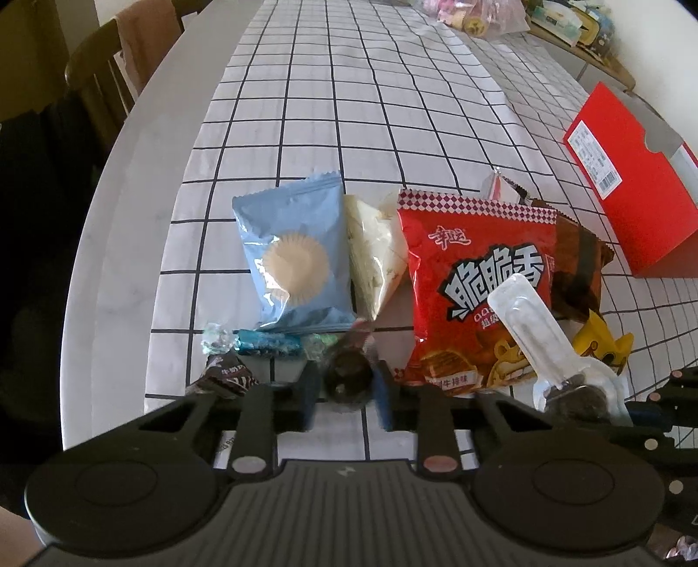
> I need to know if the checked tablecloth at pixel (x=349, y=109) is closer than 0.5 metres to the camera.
yes
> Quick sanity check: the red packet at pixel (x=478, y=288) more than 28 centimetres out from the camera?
no
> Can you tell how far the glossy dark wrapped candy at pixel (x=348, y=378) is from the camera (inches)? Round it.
5 inches
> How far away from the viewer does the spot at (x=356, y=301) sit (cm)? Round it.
17 centimetres
